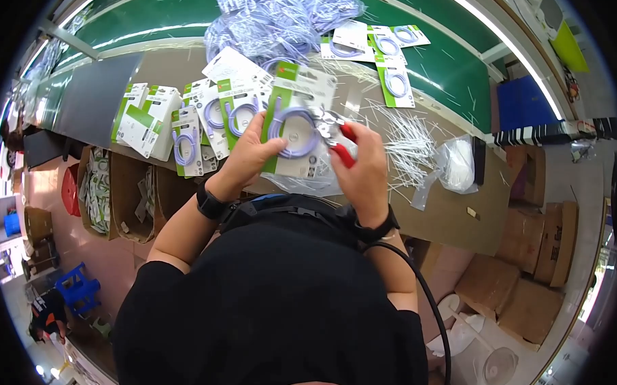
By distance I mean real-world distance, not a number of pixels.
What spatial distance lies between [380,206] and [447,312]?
1.84m

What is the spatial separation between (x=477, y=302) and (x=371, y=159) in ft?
6.14

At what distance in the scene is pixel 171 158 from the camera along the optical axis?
0.51 meters

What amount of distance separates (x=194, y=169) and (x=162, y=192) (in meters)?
0.47

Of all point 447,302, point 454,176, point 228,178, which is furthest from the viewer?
point 447,302

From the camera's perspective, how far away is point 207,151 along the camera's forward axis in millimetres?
481

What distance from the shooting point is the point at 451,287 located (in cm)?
128.7

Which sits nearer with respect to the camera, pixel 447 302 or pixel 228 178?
pixel 228 178

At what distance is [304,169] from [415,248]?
1.07 meters

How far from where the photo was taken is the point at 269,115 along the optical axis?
0.29 meters

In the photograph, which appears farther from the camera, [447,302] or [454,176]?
[447,302]

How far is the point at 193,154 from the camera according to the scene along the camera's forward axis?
17.82 inches

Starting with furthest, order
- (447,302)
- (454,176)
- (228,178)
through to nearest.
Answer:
1. (447,302)
2. (454,176)
3. (228,178)

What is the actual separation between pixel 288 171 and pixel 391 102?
40.2 cm

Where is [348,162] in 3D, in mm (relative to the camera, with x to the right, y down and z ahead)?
(53, -39, 269)

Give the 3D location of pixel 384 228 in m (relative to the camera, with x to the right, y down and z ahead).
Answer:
(0.113, 0.053, 0.294)

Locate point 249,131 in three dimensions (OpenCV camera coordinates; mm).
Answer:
(-84, -88, 282)

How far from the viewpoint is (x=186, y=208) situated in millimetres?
280

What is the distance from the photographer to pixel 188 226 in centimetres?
26.9

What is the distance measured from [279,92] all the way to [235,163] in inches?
4.95

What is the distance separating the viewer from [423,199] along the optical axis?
0.55 m

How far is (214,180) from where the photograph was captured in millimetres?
275
